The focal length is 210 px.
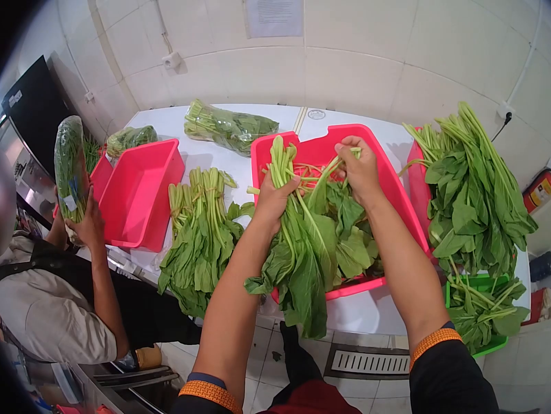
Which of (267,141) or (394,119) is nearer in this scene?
(267,141)

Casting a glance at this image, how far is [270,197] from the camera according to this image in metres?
0.408

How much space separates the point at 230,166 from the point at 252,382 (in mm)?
1377

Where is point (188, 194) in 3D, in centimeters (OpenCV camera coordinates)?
(-29.1, -4.0, 67.0)

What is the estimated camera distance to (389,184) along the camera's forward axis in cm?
47.3

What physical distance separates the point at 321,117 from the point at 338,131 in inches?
12.48

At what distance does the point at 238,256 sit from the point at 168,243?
0.393m

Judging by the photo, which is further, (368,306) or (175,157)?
(175,157)

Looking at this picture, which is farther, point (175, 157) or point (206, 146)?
point (206, 146)

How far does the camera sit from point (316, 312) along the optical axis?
1.080 ft

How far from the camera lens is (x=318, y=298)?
33.9 cm

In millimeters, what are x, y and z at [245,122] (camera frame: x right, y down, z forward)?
(-104, -279, 668)

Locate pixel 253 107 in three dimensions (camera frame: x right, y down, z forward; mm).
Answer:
(-116, -475, 935)

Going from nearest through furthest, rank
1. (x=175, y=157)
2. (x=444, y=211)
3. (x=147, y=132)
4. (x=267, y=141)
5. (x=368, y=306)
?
(x=444, y=211)
(x=368, y=306)
(x=267, y=141)
(x=175, y=157)
(x=147, y=132)

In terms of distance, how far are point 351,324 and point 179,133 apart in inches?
39.71

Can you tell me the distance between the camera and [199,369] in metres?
0.230

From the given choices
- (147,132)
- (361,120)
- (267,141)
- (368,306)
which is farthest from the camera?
(361,120)

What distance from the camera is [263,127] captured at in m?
0.679

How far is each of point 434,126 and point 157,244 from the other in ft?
3.184

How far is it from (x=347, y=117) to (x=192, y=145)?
680mm

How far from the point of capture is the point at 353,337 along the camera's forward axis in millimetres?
1124

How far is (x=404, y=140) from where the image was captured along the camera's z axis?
2.440ft

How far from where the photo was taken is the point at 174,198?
617 millimetres
